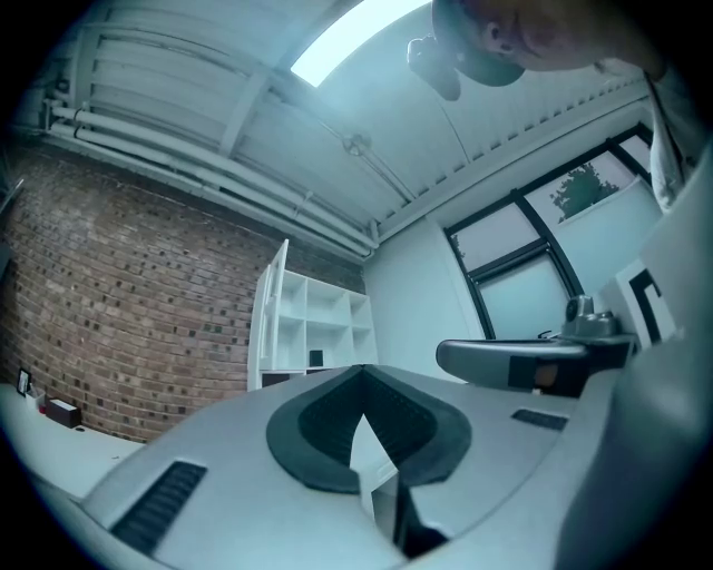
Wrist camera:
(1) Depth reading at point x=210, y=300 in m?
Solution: It's 0.91 m away.
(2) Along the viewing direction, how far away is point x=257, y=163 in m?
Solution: Approximately 1.22 m.
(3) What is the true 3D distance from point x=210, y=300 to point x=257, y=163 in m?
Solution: Close to 1.27 m.
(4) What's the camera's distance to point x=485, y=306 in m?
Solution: Close to 1.36 m.
